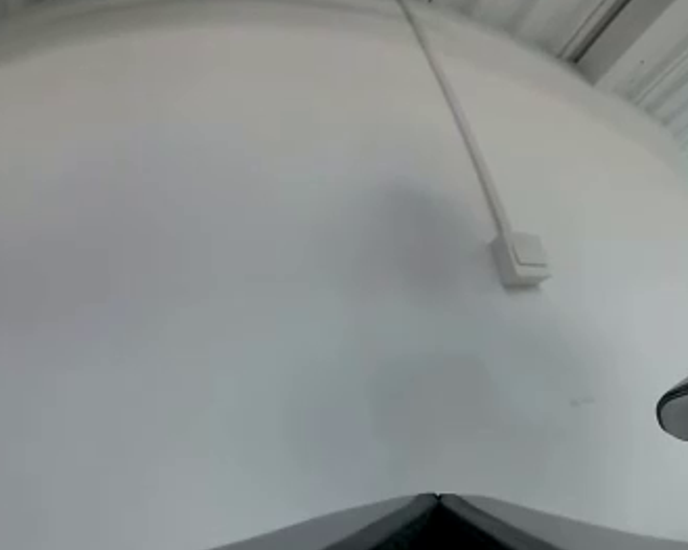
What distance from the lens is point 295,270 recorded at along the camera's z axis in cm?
43.1

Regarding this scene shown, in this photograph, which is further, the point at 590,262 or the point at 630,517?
the point at 590,262

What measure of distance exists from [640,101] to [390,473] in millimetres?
2417

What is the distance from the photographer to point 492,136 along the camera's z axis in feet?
2.193

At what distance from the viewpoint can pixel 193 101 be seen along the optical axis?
1.843 ft

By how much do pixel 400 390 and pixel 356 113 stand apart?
0.514 metres

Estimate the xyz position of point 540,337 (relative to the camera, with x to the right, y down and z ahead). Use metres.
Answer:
(0.317, 0.095, 0.438)

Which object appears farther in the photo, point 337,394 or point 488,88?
point 488,88

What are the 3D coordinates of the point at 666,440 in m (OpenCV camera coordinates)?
(0.656, 0.325, 0.369)

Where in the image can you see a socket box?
(519, 258)

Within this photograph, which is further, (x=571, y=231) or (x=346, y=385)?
(x=571, y=231)

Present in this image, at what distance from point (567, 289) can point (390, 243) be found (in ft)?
1.166

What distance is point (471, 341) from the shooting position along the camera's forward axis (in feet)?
1.368

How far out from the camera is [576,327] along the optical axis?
0.461 metres

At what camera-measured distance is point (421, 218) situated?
0.508 metres

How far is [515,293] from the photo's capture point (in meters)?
0.471

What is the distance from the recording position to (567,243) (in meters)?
0.557

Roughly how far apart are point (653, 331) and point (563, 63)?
1.357m
